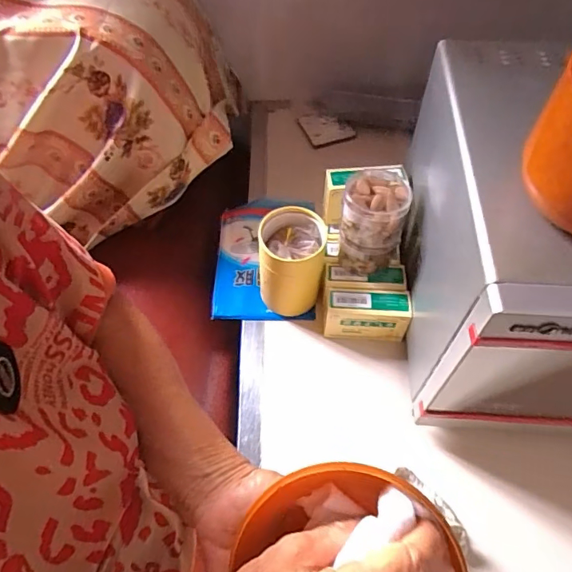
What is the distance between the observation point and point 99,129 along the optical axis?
24.98 inches

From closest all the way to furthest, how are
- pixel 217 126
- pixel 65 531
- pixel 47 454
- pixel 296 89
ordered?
pixel 47 454, pixel 65 531, pixel 217 126, pixel 296 89

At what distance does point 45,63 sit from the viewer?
1.910 ft

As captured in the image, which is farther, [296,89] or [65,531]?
[296,89]

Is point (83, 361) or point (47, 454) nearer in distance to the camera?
point (47, 454)

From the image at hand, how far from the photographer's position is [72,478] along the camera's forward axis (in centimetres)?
27.3

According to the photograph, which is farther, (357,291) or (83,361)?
(357,291)

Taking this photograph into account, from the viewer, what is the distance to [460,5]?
36.52 inches

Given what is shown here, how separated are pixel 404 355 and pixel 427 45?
922 millimetres

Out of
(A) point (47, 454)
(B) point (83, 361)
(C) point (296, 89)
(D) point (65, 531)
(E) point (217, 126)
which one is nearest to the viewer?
(A) point (47, 454)

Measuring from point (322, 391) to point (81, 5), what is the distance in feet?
1.896

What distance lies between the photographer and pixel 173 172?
2.207 feet

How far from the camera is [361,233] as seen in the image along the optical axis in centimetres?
55.4

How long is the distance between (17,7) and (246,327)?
1.627ft

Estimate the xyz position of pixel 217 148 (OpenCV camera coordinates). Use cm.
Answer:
(-10.2, -20.5, 70.6)

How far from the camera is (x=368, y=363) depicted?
2.039 feet

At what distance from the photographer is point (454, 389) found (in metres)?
0.600

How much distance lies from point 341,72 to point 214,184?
0.656 m

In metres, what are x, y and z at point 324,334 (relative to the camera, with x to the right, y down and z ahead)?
(0.052, 0.065, 0.634)

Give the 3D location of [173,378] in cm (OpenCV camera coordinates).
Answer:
(-8.4, 6.9, 35.7)

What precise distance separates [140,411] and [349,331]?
0.346 m

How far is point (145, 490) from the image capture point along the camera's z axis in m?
0.363

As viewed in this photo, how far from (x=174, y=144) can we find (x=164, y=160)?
0.028 meters
